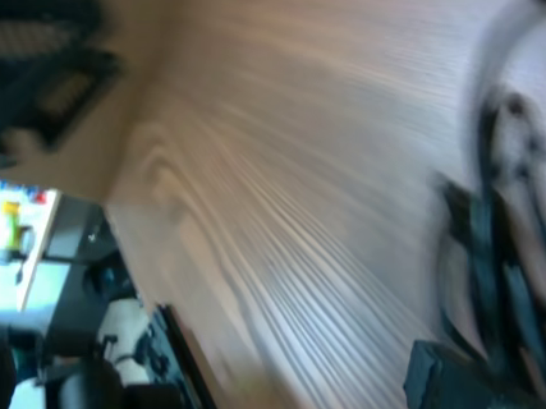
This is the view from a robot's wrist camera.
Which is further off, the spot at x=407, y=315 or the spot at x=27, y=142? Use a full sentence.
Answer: Given the spot at x=407, y=315 and the spot at x=27, y=142, the farther one from the lens is the spot at x=27, y=142.
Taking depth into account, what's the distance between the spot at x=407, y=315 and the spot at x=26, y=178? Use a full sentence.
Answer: The real-world distance between the spot at x=407, y=315 and the spot at x=26, y=178 is approximately 74.2cm.
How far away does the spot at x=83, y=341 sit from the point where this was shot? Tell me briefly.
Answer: The spot at x=83, y=341 is at a depth of 260.3cm.
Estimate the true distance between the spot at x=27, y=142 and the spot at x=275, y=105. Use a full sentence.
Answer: A string stretched from the spot at x=27, y=142 to the spot at x=275, y=105 would measure 53.8cm.
